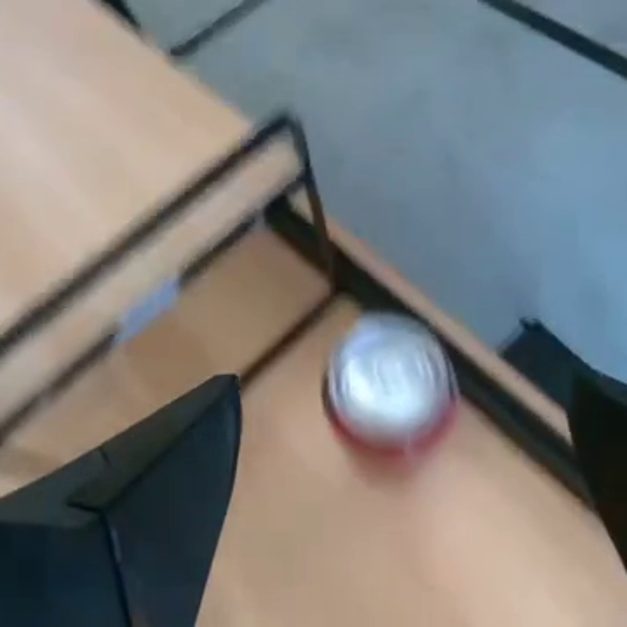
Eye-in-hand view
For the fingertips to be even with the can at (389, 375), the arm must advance 0.136 metres.
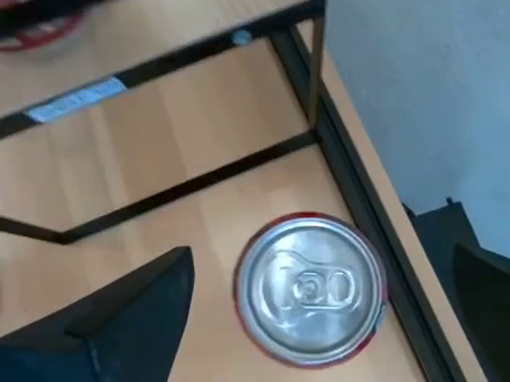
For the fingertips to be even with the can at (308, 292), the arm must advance 0.026 metres.
